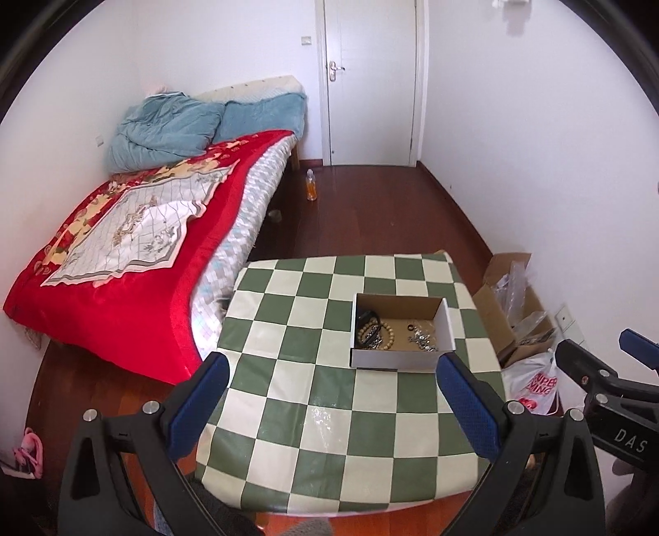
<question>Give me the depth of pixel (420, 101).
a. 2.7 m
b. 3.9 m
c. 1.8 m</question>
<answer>c</answer>
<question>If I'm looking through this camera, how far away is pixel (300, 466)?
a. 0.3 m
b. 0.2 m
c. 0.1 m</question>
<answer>a</answer>
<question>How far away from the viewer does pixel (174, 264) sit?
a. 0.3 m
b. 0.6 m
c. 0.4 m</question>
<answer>b</answer>
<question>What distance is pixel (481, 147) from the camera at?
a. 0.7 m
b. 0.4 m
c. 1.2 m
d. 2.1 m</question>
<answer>c</answer>
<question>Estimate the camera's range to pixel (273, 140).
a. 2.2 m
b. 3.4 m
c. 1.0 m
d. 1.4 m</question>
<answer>d</answer>
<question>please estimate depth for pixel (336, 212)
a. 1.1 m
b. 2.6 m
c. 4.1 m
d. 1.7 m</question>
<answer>d</answer>
